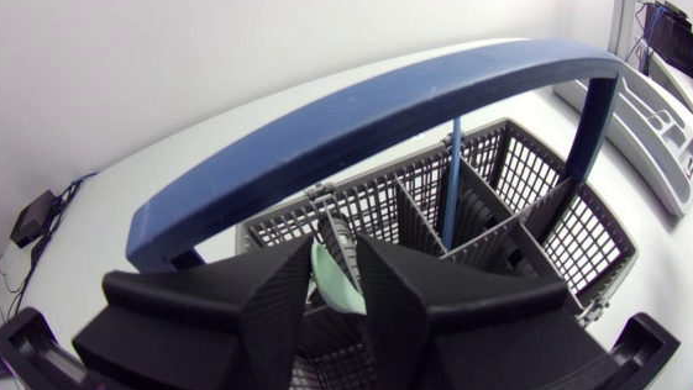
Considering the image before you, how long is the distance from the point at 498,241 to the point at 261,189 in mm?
148

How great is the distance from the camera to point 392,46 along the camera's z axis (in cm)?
55.1

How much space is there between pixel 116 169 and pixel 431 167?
2.174 ft

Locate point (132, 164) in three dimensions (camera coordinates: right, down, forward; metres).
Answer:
(-0.467, -0.055, 0.480)

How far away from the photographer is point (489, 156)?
20.8cm

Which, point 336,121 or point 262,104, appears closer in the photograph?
point 336,121

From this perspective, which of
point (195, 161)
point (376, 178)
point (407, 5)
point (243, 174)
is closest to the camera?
point (243, 174)

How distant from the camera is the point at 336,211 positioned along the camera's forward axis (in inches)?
7.29

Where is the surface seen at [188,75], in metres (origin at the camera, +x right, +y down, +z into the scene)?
(-0.318, -0.234, 0.460)

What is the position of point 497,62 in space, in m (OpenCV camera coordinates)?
(0.036, -0.030, 0.053)

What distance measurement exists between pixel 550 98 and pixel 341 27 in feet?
1.400

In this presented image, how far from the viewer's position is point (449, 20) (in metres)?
0.533

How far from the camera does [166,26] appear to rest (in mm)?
372

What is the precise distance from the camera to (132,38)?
35.7 centimetres

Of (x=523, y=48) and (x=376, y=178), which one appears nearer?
(x=523, y=48)

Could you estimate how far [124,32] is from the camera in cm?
34.0

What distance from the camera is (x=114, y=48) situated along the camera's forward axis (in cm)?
35.1

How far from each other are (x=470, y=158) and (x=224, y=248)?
27.6 centimetres

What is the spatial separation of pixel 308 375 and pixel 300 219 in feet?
0.428

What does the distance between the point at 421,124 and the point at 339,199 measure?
134 millimetres

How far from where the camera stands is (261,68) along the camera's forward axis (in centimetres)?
50.5

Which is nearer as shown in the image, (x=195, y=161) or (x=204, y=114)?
(x=195, y=161)

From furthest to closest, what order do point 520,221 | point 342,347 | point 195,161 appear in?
point 195,161 > point 342,347 > point 520,221
